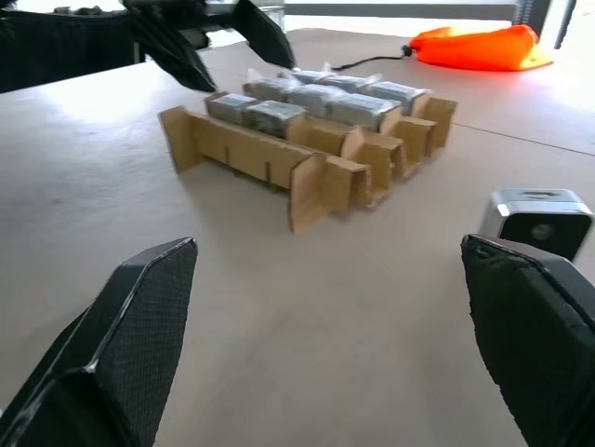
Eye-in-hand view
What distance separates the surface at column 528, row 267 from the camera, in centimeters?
Maybe 7.3cm.
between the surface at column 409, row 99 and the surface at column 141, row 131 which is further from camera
It would be the surface at column 141, row 131.
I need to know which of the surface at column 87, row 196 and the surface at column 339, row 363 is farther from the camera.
My answer is the surface at column 87, row 196.
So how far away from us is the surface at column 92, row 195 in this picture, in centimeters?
It's roughly 28.5cm from the lens.
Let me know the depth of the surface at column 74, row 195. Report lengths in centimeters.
Roughly 28.6cm from the viewpoint.
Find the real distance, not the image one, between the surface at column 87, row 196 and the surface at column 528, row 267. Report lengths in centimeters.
Approximately 29.7cm.
